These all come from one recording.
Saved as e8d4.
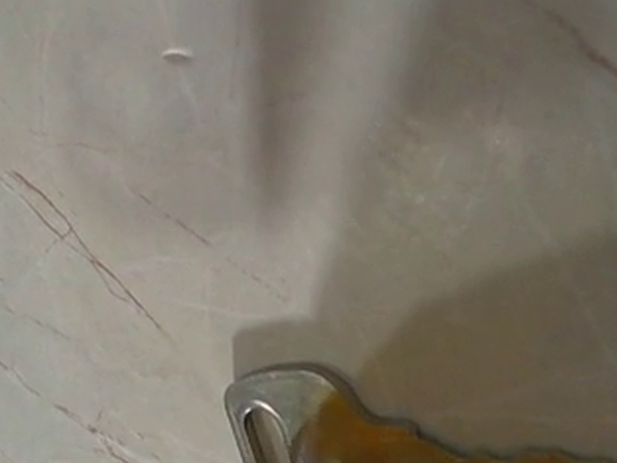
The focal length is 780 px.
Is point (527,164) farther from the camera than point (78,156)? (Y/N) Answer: N
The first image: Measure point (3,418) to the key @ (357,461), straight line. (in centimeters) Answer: 8.1 cm
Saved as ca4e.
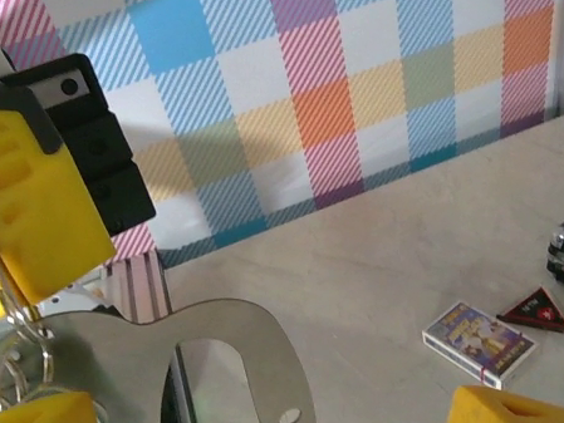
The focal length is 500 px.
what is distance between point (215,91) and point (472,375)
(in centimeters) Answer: 46.5 cm
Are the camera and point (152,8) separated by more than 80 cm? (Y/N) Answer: N
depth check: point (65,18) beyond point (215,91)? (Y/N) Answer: N
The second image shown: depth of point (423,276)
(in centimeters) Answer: 58.5 cm
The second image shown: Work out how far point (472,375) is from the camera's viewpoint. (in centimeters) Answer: 46.1 cm
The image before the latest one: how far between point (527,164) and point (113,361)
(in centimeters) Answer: 7.0 cm
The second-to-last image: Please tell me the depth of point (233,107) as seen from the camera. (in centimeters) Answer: 8.2 cm
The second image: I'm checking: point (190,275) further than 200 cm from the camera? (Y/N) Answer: N
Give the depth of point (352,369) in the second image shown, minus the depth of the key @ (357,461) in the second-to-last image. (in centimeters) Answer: 40.9 cm
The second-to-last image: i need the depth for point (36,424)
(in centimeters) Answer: 13.2 cm
